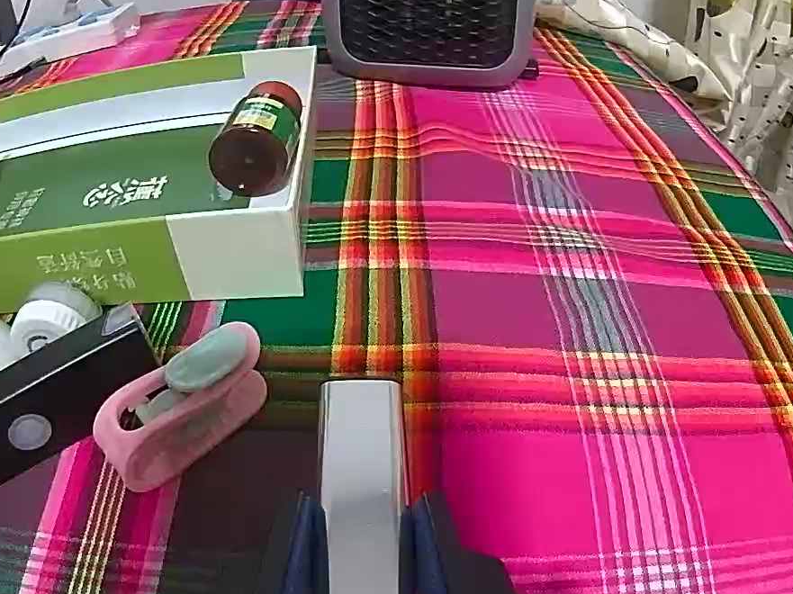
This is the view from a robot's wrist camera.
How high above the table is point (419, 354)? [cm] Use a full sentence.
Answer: Measured up from the table, point (419, 354) is at 0.0 centimeters.
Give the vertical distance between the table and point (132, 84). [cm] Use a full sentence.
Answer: Measured up from the table, point (132, 84) is at 2.8 centimeters.
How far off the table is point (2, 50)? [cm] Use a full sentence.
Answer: Relative to the table, the height of point (2, 50) is 2.8 centimeters.
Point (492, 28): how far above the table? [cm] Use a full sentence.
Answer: Measured up from the table, point (492, 28) is at 4.2 centimeters.
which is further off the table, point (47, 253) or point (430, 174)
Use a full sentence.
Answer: Of point (47, 253) and point (430, 174), point (47, 253) is higher.
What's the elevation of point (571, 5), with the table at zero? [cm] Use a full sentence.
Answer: Measured up from the table, point (571, 5) is at 2.5 centimeters.
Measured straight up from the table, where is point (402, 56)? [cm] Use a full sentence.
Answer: Relative to the table, the height of point (402, 56) is 2.2 centimeters.
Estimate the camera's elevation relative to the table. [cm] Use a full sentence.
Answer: The lens's height over the table is 12.3 centimeters.
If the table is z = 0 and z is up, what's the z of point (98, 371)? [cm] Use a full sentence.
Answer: Point (98, 371) is 1.9 centimeters above the table.
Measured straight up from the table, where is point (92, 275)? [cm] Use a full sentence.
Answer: Point (92, 275) is 1.6 centimeters above the table.
